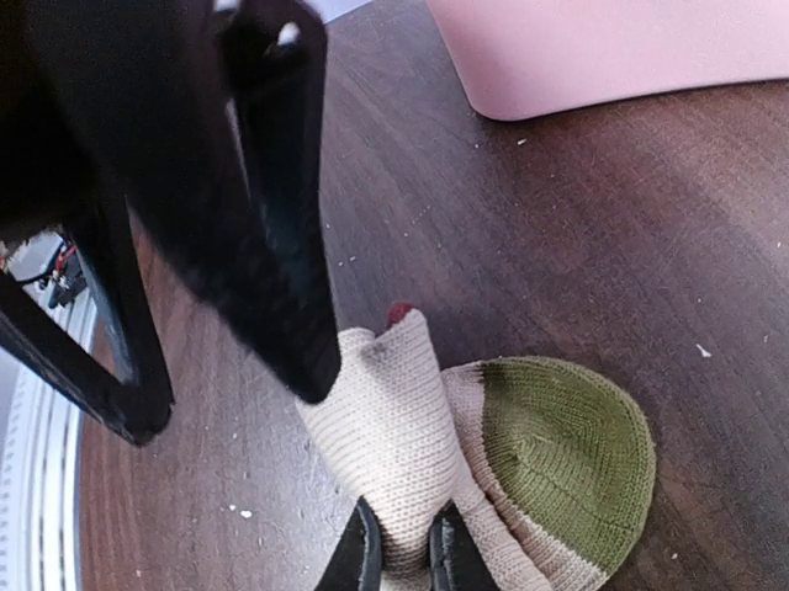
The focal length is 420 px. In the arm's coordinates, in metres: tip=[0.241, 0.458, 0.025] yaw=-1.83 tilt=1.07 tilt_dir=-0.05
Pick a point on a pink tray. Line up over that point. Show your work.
Pink tray: pixel (530, 58)
Going straight down, the gripper lands at: (407, 516)
Error right in the picture ≈ 0.066 m
Error up in the picture ≈ 0.160 m
Picture right, in the arm's axes = (cos(yaw), sin(yaw)) = (cos(-1.83), sin(-1.83)) = (-0.256, -0.967)
Picture up, in the arm's axes = (-sin(yaw), cos(yaw)) = (0.967, -0.256)
Move = error right × picture right + error up × picture up = 0.066 × (-0.256, -0.967) + 0.160 × (0.967, -0.256) = (0.138, -0.105) m
Target = tip + move = (0.241, 0.458) + (0.138, -0.105) = (0.379, 0.353) m
Length of the move = √(0.138² + (-0.105)²) = 0.173 m
Lined up to begin with (within 0.02 m)? 0.173 ≥ 0.02, so no
